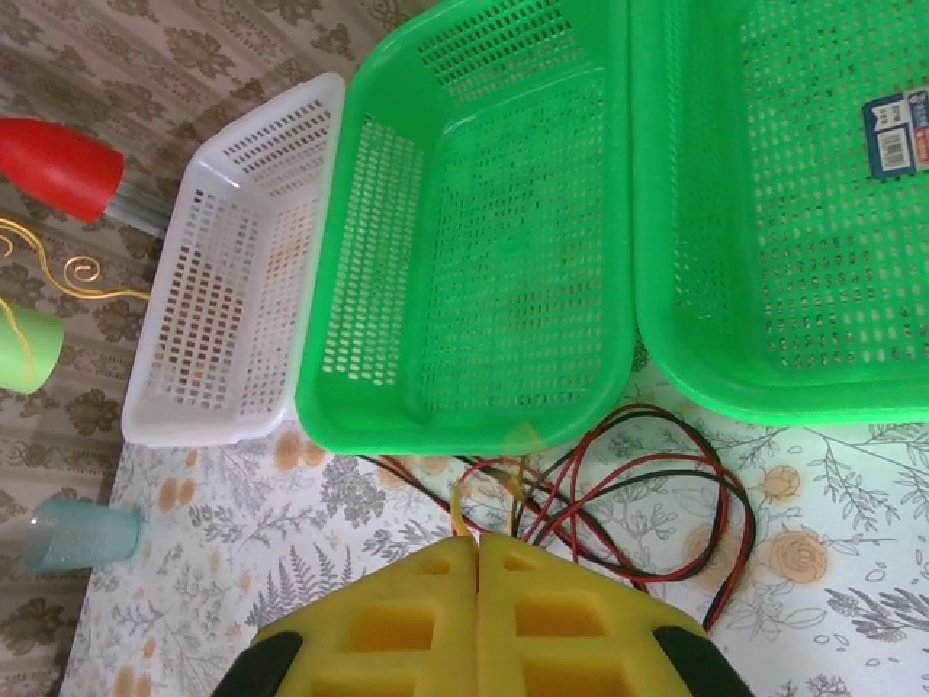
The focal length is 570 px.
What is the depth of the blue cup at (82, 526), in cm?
62.3
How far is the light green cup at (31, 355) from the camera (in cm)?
57.0
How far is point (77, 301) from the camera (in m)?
0.81
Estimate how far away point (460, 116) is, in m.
0.55
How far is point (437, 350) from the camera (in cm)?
48.9
